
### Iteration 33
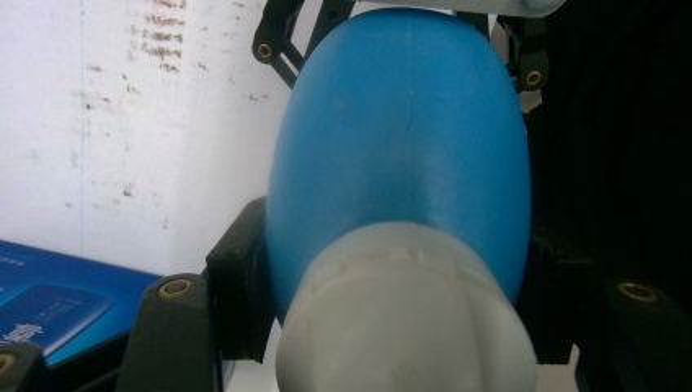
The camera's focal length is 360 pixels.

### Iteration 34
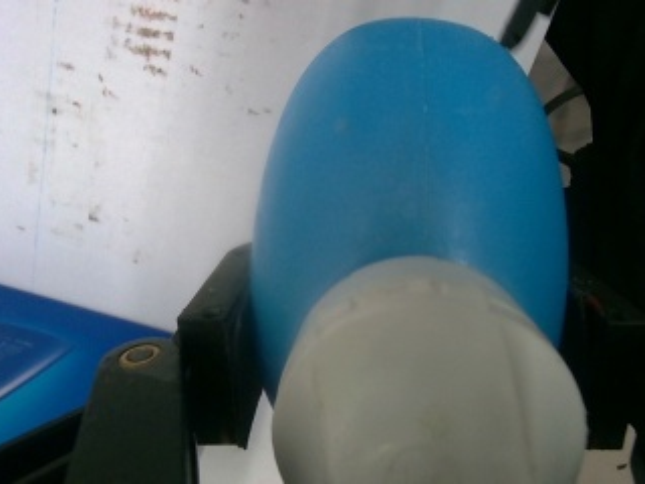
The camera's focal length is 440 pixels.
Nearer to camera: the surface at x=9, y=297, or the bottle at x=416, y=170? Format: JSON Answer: {"result": "bottle at x=416, y=170"}
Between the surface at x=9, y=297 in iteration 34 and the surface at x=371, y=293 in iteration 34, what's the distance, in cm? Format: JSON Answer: {"result_cm": 37.3}
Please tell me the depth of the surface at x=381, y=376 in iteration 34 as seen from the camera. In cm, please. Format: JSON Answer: {"result_cm": 5.2}
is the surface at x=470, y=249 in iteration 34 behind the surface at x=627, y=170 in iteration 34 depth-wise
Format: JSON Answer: {"result": false}
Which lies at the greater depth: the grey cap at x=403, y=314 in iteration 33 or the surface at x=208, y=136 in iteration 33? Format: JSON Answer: {"result": "surface at x=208, y=136 in iteration 33"}
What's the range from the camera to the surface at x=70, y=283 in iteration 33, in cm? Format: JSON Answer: {"result_cm": 29.7}
